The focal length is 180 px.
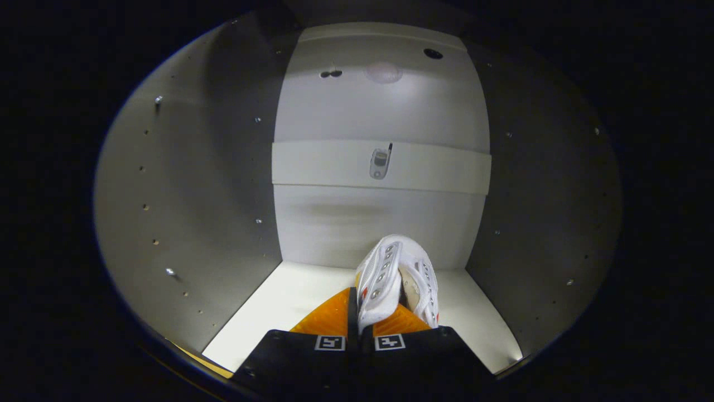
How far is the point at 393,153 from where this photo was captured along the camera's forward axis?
0.22 m

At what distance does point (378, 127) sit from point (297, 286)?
0.874 ft

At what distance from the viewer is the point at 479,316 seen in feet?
0.49

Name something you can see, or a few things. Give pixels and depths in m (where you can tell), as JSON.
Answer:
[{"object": "white lace-up shoe", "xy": [397, 276]}, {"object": "horizontal rail", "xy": [312, 164], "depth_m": 0.236}, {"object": "small metal fitting", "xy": [259, 221], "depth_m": 0.230}, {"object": "white cabinet floor", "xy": [268, 312], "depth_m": 0.162}, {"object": "open shoe cabinet", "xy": [212, 184], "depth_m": 0.138}]

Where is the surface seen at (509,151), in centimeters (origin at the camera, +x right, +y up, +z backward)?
(18.7, 8.2, -16.3)

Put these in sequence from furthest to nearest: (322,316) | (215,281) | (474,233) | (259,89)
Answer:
(474,233)
(259,89)
(215,281)
(322,316)

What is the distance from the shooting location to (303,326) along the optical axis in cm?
7.9

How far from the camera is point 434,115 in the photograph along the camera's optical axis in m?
0.20

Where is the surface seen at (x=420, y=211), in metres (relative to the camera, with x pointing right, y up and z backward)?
(0.081, -0.004, -0.240)

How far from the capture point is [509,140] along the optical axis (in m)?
0.16

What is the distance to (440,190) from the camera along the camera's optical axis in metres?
0.23

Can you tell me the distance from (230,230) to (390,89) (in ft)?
0.95

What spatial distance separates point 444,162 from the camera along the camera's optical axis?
0.713 feet

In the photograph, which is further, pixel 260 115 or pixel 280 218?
pixel 280 218

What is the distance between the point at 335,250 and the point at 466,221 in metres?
0.20

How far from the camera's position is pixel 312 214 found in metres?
0.26

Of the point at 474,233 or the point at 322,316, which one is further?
the point at 474,233

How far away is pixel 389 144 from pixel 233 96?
0.21 m
